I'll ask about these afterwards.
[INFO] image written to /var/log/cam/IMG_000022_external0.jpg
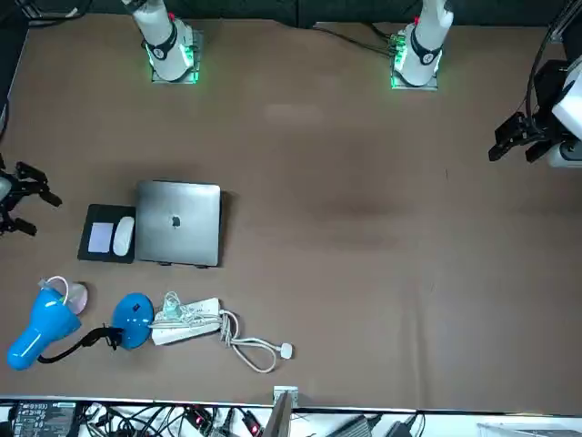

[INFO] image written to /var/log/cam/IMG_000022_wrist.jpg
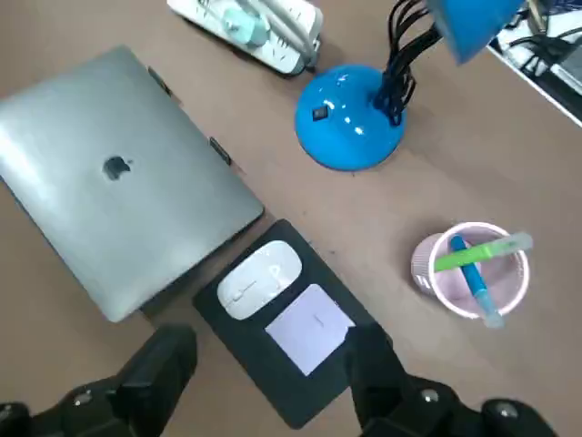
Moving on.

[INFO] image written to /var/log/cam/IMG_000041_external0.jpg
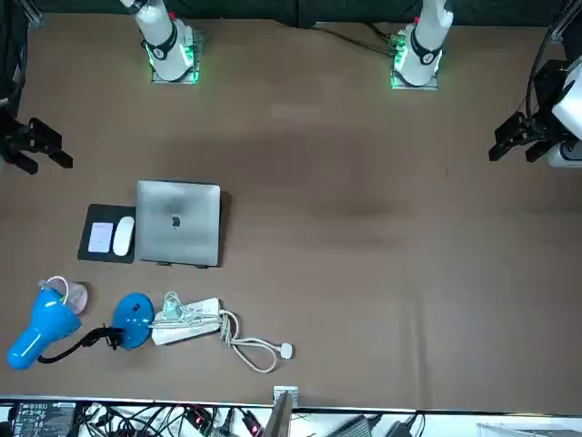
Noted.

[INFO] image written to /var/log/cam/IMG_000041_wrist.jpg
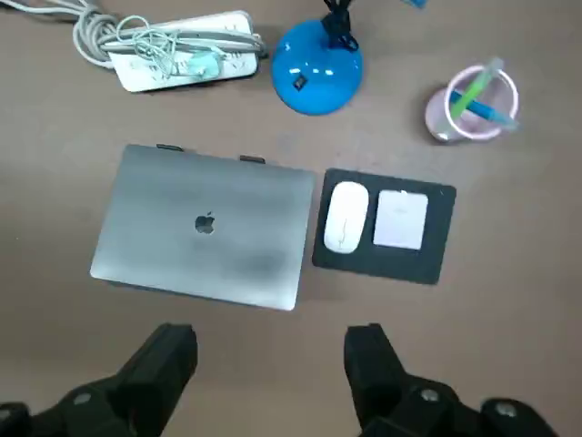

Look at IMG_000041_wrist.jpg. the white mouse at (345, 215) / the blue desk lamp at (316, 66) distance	23.0 cm
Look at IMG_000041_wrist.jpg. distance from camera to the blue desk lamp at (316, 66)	53.0 cm
